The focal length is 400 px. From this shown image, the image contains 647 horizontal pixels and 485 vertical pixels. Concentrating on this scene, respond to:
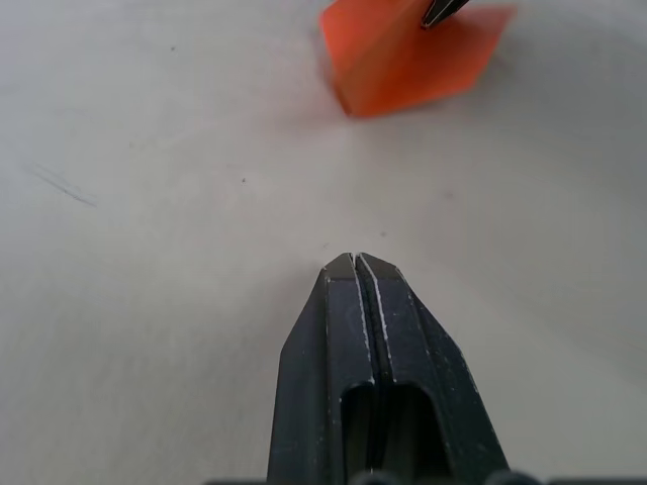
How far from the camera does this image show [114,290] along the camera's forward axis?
0.108 metres

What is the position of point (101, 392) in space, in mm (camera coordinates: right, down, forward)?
(-54, 37, 96)

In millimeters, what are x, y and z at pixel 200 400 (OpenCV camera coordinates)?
(-30, 39, 97)

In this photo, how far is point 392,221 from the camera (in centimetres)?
13.4

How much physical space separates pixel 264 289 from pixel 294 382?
0.055 meters

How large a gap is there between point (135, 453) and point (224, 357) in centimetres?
2.9

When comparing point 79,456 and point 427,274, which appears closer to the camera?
point 79,456

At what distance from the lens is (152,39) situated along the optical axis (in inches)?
6.54

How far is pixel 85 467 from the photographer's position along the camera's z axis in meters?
0.088

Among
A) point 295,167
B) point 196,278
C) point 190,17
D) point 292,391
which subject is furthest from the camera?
point 190,17

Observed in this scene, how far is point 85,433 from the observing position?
9.1cm

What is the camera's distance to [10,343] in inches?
3.88

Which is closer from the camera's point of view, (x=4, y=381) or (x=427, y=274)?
(x=4, y=381)

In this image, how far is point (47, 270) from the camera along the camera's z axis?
0.109 metres

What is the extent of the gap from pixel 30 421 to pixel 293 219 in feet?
0.278

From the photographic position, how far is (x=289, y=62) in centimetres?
17.0

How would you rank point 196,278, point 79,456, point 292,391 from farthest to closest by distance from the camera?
point 196,278, point 79,456, point 292,391

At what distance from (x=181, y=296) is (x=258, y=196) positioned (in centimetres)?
4.1

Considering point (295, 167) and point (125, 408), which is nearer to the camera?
point (125, 408)

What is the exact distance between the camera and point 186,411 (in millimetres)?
96

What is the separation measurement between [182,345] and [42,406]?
0.034 metres

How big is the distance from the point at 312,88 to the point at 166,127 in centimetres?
6.0

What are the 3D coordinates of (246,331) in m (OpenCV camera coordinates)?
(-0.021, 0.024, 0.107)
